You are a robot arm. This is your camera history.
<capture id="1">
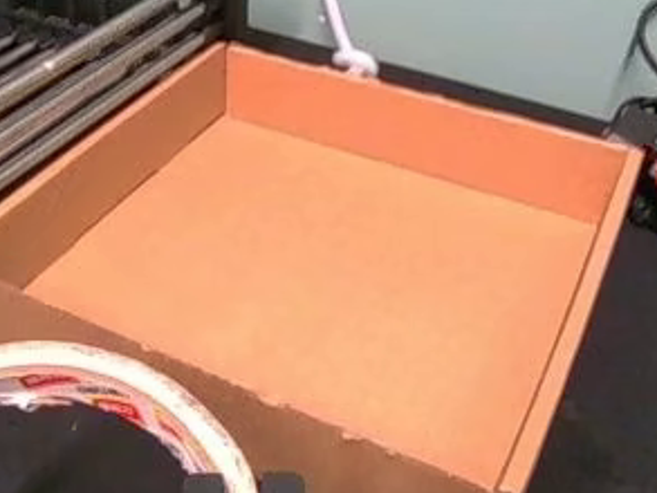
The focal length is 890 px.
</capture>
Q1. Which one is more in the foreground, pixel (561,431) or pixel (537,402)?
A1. pixel (537,402)

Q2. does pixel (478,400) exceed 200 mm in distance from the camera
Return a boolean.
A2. true

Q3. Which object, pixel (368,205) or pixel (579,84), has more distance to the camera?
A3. pixel (579,84)

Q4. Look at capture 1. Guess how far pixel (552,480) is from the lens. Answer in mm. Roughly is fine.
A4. around 287 mm

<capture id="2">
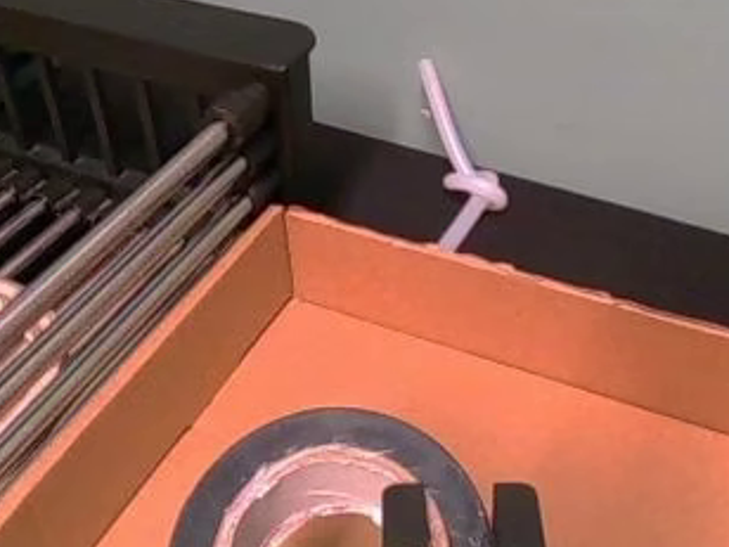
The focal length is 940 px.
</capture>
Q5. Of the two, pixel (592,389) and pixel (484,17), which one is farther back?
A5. pixel (484,17)

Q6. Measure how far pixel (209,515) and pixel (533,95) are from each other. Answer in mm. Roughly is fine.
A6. around 246 mm

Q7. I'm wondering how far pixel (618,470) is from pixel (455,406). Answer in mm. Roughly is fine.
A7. around 54 mm

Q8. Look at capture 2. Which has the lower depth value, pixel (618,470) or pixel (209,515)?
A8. pixel (209,515)

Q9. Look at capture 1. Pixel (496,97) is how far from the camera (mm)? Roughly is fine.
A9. around 495 mm

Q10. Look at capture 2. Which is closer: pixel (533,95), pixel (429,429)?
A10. pixel (429,429)

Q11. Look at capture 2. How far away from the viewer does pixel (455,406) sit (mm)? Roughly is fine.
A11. around 298 mm

